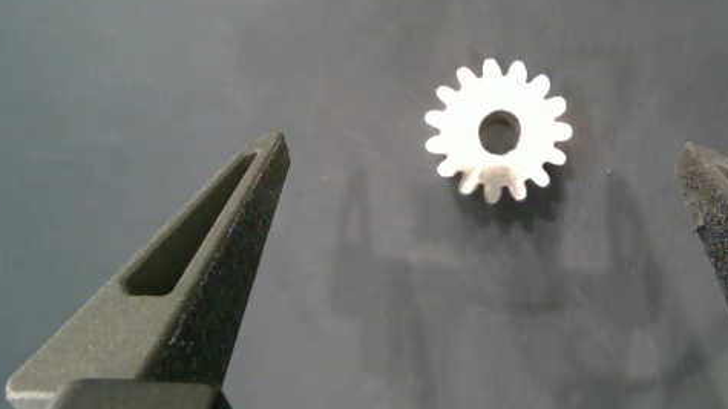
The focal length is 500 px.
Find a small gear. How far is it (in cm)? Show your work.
Pixel: (497, 98)
Edge pixels: (461, 173), (544, 76)
Size in the image = √((544 - 461)² + (173 - 76)²) = 128 px
Actual size ≈ 4.4 cm
Depth = focal length × actual size / size in the image = 500 × 4.4 / 128 = 17.2 cm
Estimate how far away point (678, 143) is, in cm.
19.4
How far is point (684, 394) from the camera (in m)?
0.195
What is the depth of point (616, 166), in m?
0.195
